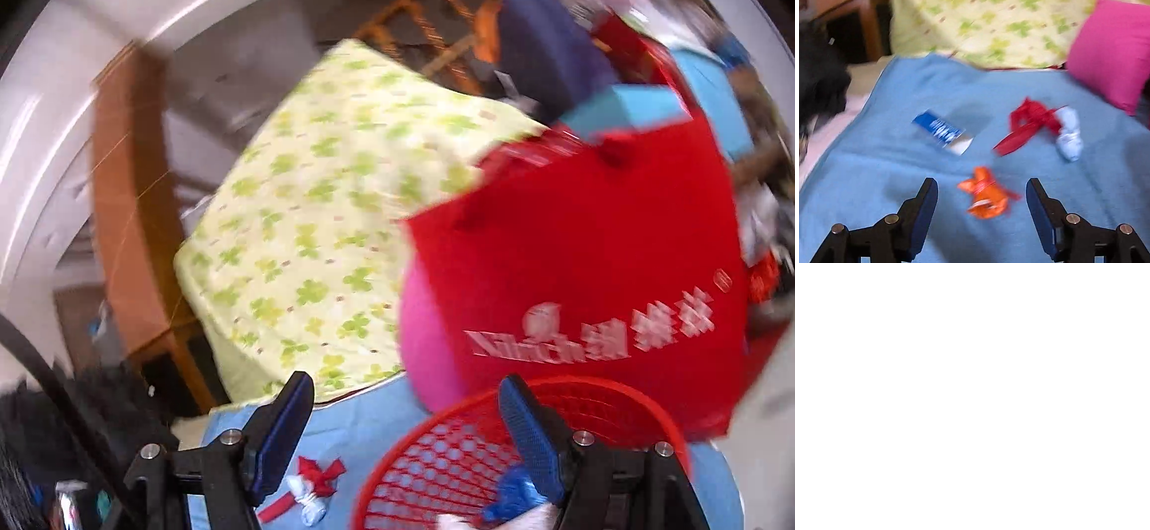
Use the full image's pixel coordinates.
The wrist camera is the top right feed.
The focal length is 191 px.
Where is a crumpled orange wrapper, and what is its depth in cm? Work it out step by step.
Position in the image: (985, 194)
Edges: (967, 212), (997, 182)
Span in the image = sqrt((997 - 967)^2 + (212 - 182)^2) = 42 px
Actual span ≈ 5.1 cm
Depth = focal length * actual span / span in the image = 191 * 5.1 / 42 = 23.2 cm
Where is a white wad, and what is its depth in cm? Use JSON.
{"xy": [1070, 139], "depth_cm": 27.0}
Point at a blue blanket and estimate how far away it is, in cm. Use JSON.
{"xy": [888, 167], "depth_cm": 29.0}
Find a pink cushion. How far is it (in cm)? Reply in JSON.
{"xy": [1120, 50], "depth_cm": 36.9}
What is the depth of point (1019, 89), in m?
0.52
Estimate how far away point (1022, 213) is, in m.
0.22
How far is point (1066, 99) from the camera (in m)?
0.45
